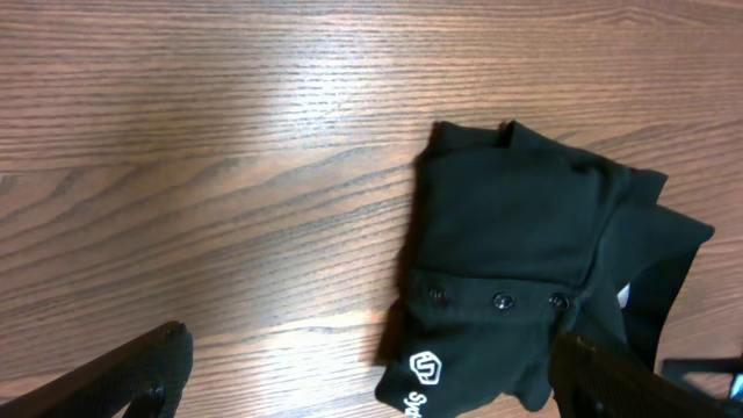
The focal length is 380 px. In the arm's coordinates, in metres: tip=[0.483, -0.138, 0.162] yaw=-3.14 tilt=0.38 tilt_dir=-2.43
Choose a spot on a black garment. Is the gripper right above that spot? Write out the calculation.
Black garment: at (548, 230)
Where the gripper would land: (298, 209)
Error right in the picture ~ 0.159 m
Error up in the picture ~ -0.012 m
Picture right, in the arm's axes = (cos(yaw), sin(yaw)) = (cos(-3.14), sin(-3.14)) = (-1.000, -0.002)
Picture up, in the arm's axes = (-sin(yaw), cos(yaw)) = (0.002, -1.000)
Move = error right * picture right + error up * picture up = 0.159 * (-1.000, -0.002) + (-0.012) * (0.002, -1.000) = (-0.159, 0.012) m
Goal = tip + move = (0.483, -0.138) + (-0.159, 0.012) = (0.324, -0.126) m
Distance to move = sqrt((-0.159)**2 + 0.012**2) = 0.159 m
Lined up (within 0.02 m)? 0.159 >= 0.02, so no
